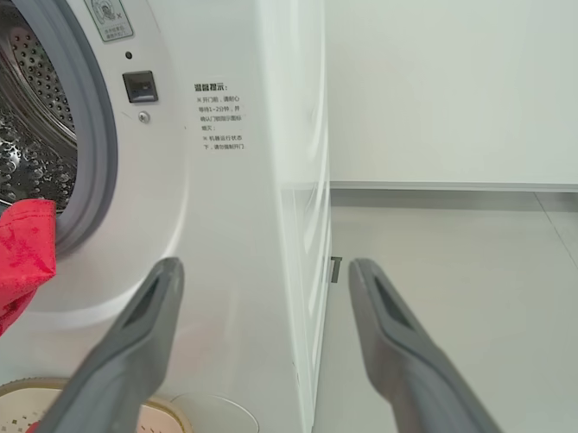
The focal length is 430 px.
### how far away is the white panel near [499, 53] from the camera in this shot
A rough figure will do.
807 millimetres

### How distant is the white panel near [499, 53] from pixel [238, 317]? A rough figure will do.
712 millimetres

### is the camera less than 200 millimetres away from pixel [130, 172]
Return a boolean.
False

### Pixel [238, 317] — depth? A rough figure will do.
367 millimetres

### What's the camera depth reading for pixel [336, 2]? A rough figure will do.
802 millimetres

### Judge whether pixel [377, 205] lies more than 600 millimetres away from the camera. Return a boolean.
True

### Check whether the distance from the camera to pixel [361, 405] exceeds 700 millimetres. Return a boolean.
False

